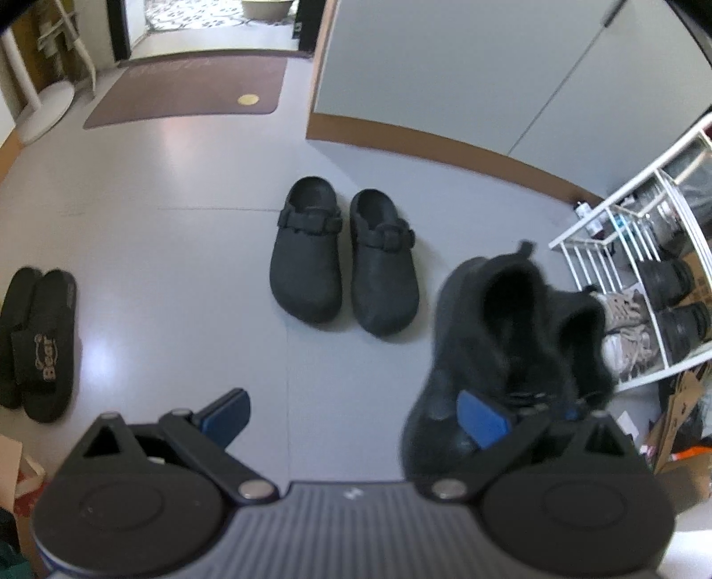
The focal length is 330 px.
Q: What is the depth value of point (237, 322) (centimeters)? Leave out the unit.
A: 49.9
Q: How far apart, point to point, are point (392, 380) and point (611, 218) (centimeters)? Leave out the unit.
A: 62.5
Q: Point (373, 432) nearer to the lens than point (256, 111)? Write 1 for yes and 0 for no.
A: 1
